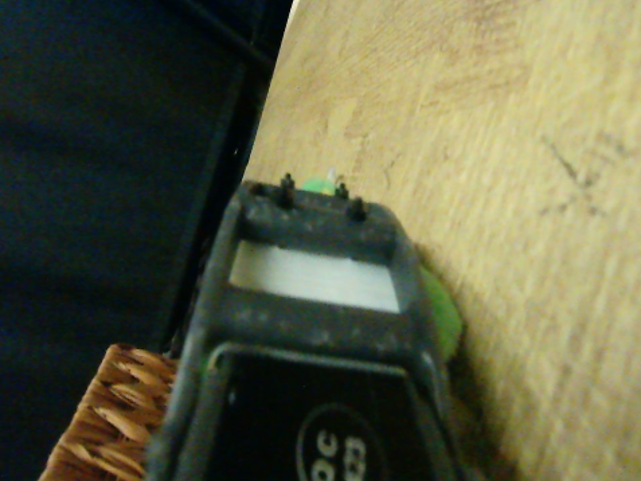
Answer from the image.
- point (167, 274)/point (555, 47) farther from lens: point (167, 274)
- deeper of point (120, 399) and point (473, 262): point (120, 399)
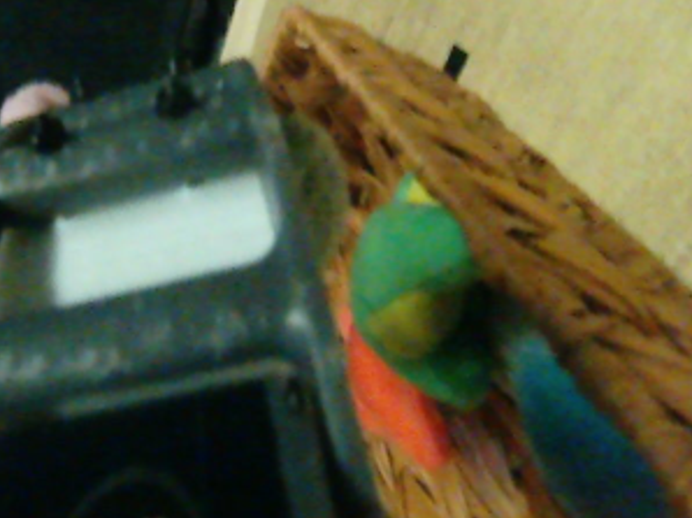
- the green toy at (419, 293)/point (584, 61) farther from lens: point (584, 61)
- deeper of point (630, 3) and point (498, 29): point (498, 29)
